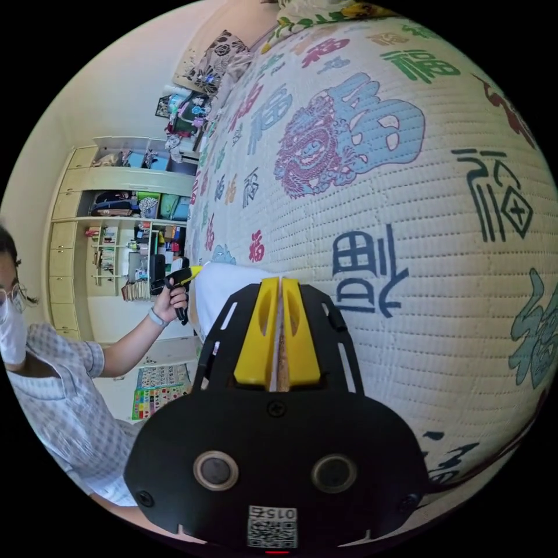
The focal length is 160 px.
How far do you reckon point [367, 352] is from point [340, 196] in meters? Roughly is fine. Just the number.

0.13

Quick check: how far is point [191, 183] from point [138, 220] in meters? Roughly is fine. Just the number.

1.00

Under 0.25 m from the camera, point [340, 196]?

Yes.

Depth reading at point [281, 145] in meters? Roughly is fine. Just the number.

0.18

Please tell me the depth of point [396, 195] as seen from the camera. In meters, please. Roughly is fine. Just the number.

0.09

If I'm looking through this camera, how far away is point [191, 183] in meters? Roughly is fine. Just the number.

2.08

Compute the depth of point [138, 220] in camera coordinates. In meters, please. Roughly is fine. Just the number.

1.70

